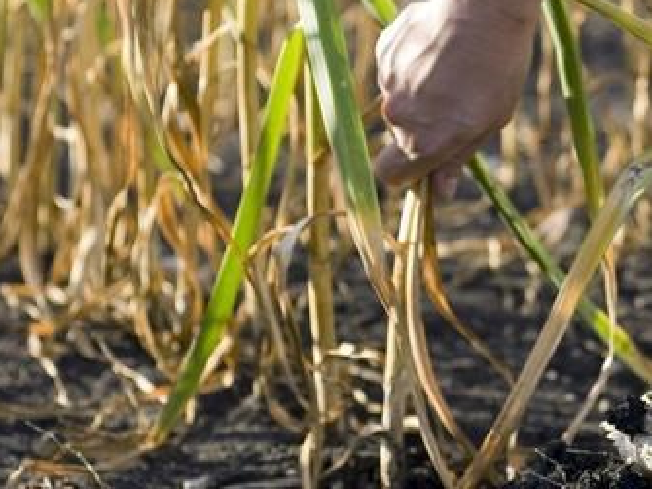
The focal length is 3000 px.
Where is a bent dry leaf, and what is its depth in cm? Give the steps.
Pixel: (238, 240)
Edges: (164, 439), (300, 34)
Apparent span = sqrt((300 - 164)^2 + (439 - 34)^2) = 427 px
Physical span: about 23.8 cm
Depth = focal length * physical span / apparent span = 3000 * 23.8 / 427 = 167.2 cm
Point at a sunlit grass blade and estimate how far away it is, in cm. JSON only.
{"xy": [324, 14], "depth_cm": 158.3}
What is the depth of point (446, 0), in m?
1.535
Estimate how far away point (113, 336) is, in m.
1.984
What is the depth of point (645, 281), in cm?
219.0
